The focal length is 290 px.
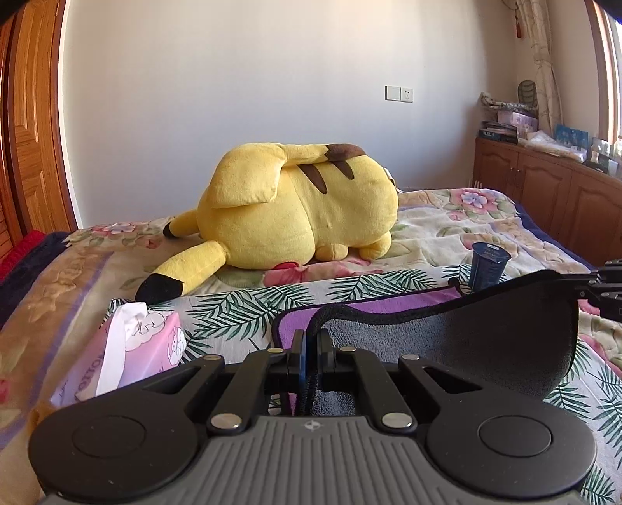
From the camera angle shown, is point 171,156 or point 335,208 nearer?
point 335,208

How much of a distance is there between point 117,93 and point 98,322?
1.383 meters

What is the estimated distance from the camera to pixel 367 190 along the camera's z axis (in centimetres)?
50.3

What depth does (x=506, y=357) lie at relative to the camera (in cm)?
18.0

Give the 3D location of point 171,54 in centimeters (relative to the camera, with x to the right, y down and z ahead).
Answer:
(-70.8, -107.0, 100.8)

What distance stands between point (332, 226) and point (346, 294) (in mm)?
153

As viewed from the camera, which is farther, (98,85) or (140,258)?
(98,85)

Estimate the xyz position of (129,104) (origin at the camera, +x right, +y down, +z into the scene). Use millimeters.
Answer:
(-947, -846, 1081)

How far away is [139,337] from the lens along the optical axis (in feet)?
0.780

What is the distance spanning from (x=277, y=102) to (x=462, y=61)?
3.815 ft

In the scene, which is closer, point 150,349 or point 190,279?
point 150,349

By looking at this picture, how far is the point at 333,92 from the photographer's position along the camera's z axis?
1279 millimetres

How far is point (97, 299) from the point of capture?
388mm

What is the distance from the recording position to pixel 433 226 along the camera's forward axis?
696 millimetres

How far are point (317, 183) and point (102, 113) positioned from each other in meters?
1.424

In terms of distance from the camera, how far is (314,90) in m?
1.260

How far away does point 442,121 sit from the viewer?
1.425 m
